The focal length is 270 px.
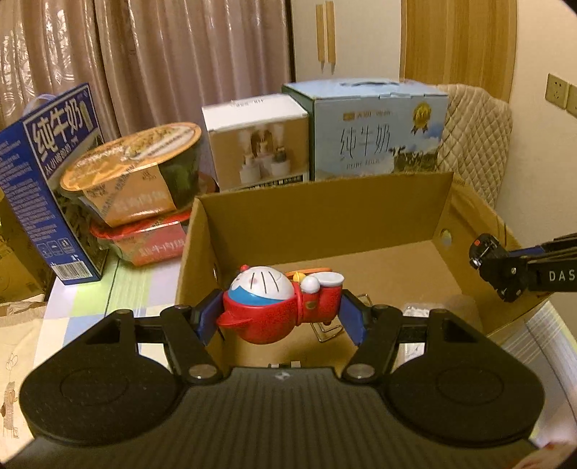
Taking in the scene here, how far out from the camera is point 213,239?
32.5cm

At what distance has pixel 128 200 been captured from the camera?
0.290 meters

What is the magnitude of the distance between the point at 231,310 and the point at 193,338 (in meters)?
0.052

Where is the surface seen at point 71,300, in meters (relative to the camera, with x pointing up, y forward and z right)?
(-0.117, 0.328, -0.343)

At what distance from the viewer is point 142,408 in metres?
0.042

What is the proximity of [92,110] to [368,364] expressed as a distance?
54.6 cm

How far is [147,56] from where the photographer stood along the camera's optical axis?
0.918 meters

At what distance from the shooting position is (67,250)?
307mm

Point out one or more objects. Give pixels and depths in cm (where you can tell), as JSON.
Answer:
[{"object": "open cardboard box", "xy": [325, 212], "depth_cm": 32.1}, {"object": "dark blue milk carton", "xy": [47, 118]}]

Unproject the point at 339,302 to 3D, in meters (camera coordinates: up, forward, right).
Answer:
(-0.039, 0.136, 0.030)

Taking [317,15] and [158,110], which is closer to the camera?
[317,15]

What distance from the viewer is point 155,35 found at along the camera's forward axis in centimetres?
89.7

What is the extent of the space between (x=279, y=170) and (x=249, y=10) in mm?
1076

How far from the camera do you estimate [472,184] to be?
2.098ft

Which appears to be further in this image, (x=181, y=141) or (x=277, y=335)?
(x=181, y=141)

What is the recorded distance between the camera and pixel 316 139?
0.347 meters

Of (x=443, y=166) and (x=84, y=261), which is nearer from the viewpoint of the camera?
(x=84, y=261)

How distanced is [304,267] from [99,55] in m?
1.285
